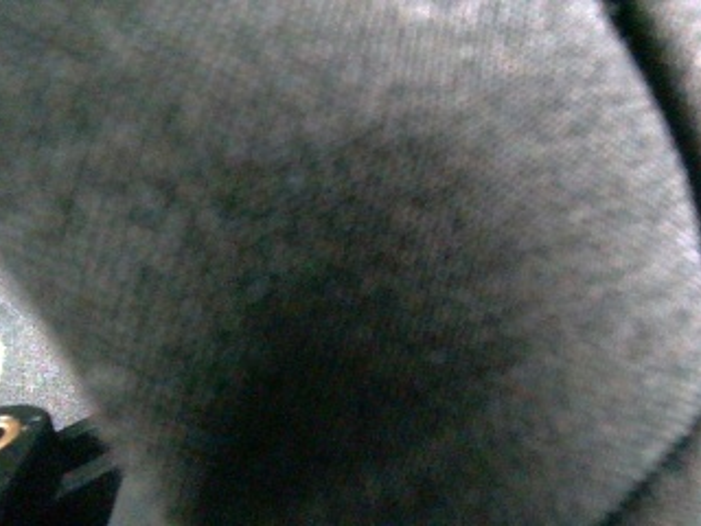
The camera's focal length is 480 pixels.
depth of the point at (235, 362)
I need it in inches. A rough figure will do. 2 inches
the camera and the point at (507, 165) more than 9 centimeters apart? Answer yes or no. no
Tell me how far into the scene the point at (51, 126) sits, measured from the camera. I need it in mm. 59 millimeters
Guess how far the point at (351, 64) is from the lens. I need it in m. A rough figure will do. 0.06 meters
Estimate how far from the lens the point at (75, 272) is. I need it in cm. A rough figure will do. 6 centimeters
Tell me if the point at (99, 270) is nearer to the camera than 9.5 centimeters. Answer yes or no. yes
